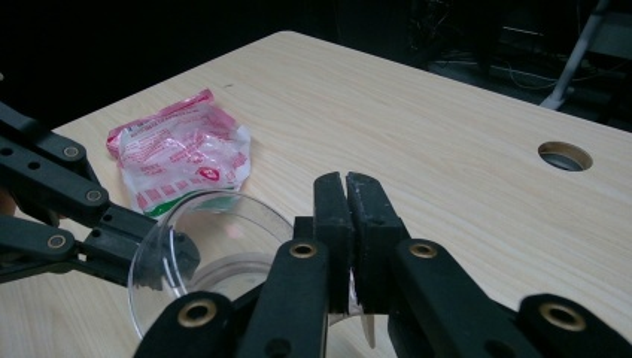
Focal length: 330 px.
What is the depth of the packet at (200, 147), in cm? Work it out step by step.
True size ≈ 14.1 cm
Edge pixels: (125, 179), (246, 129)
Size in the image = √((246 - 125)² + (179 - 129)²) = 131 px
Distance = focal length × true size / size in the image = 330 × 14.1 / 131 = 35.5 cm
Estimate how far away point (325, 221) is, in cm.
7.9
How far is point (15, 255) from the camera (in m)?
0.114
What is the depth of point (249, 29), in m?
1.402
